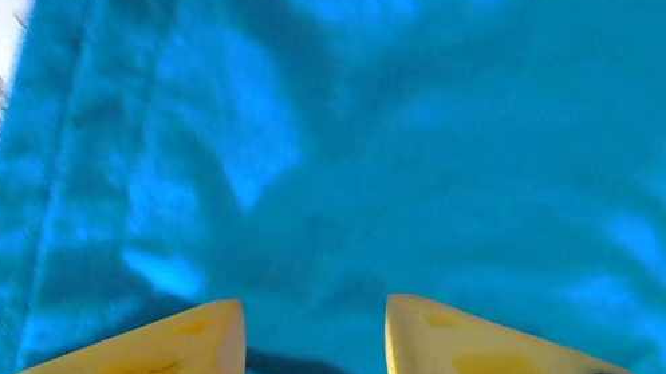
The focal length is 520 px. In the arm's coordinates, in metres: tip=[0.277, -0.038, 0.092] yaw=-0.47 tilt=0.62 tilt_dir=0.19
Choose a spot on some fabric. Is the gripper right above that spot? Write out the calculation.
Fabric: pixel (409, 78)
Where the gripper would land: (191, 228)
Gap right in the image ≈ 0.082 m
Gap up in the image ≈ 0.045 m
Image right, in the arm's axes = (cos(yaw), sin(yaw)) = (cos(-0.47), sin(-0.47)) = (0.892, -0.453)
Image up, in the arm's axes = (-sin(yaw), cos(yaw)) = (0.453, 0.892)
Move = gap right × image right + gap up × image up = 0.082 × (0.892, -0.453) + 0.045 × (0.453, 0.892) = (0.094, 0.003) m
New position = tip + move = (0.277, -0.038) + (0.094, 0.003) = (0.371, -0.035) m
Distance to move = √(0.094² + 0.003²) = 0.094 m
Lined up (within 0.02 m)? 0.094 ≥ 0.02, so no
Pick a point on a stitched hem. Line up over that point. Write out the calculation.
Stitched hem: pixel (101, 78)
Where the gripper would land: (191, 228)
Gap right in the image ≈ -0.024 m
Gap up in the image ≈ 0.046 m
Image right, in the arm's axes = (cos(yaw), sin(yaw)) = (cos(-0.47), sin(-0.47)) = (0.892, -0.453)
Image up, in the arm's axes = (-sin(yaw), cos(yaw)) = (0.453, 0.892)
Move = gap right × image right + gap up × image up = -0.024 × (0.892, -0.453) + 0.046 × (0.453, 0.892) = (-0.001, 0.052) m
New position = tip + move = (0.277, -0.038) + (-0.001, 0.052) = (0.276, 0.014) m
Distance to move = √((-0.001)² + 0.052²) = 0.052 m
Lined up already (within 0.02 m)? 0.052 ≥ 0.02, so no
